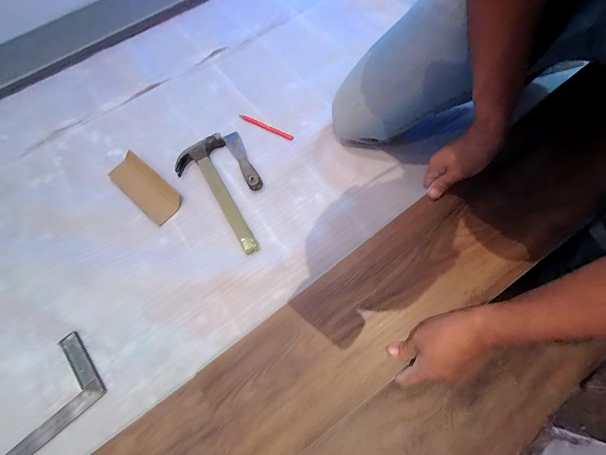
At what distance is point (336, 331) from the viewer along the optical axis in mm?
444

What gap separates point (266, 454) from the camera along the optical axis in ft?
1.33

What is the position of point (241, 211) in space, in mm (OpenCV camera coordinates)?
(-129, -34, 590)

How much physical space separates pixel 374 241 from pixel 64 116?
783 mm

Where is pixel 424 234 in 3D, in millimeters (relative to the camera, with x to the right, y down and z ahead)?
(200, 12, 462)

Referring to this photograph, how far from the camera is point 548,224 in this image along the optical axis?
429 millimetres

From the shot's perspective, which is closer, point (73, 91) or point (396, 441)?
point (396, 441)

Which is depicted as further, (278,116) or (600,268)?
(278,116)

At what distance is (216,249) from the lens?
1.804ft

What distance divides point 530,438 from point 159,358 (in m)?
0.58

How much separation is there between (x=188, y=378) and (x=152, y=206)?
13.71 inches

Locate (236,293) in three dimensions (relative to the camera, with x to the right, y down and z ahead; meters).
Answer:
(-0.121, 0.120, 0.513)

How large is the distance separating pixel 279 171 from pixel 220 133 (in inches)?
6.77

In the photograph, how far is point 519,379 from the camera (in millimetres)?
435

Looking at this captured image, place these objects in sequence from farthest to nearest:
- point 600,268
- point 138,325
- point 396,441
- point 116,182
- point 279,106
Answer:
1. point 279,106
2. point 116,182
3. point 138,325
4. point 396,441
5. point 600,268

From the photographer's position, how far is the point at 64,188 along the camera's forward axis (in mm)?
610

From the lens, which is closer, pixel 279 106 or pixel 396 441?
pixel 396 441

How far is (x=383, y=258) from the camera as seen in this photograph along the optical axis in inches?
18.30

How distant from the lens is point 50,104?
0.71 m

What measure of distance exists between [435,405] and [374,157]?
0.47 meters

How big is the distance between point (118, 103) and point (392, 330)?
814mm

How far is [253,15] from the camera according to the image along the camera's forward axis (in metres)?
0.82

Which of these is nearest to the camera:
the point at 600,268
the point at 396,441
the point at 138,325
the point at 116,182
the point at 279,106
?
the point at 600,268
